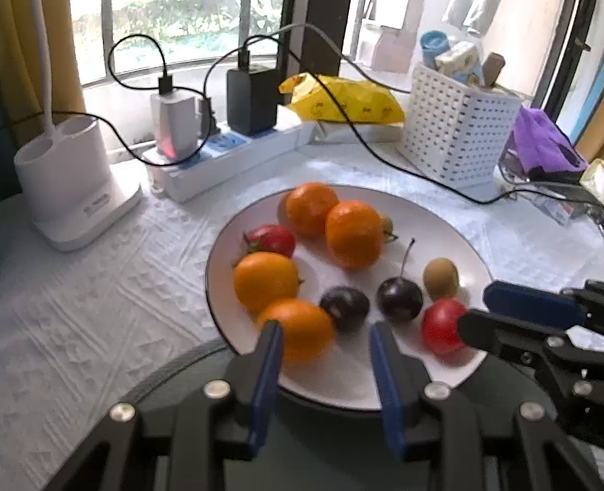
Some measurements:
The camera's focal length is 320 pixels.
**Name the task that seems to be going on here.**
Handling fruit on a plate

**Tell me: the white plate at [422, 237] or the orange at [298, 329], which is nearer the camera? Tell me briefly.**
Pretty sure it's the orange.

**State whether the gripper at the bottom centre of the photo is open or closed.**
The gripper is open, with a gap between its two fingers.

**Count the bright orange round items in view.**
Four

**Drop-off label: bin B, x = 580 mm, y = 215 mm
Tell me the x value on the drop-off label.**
The x value on the drop-off label is 580 mm.

